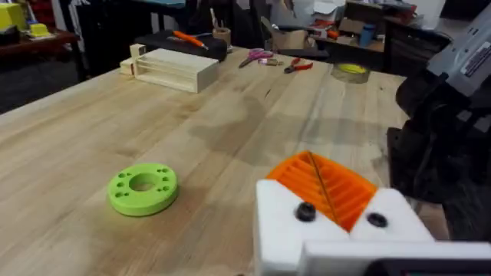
Q: will need to grip the round green disc, how wide is it
No need to be exact.
A: The round green disc has a width of 3 in.
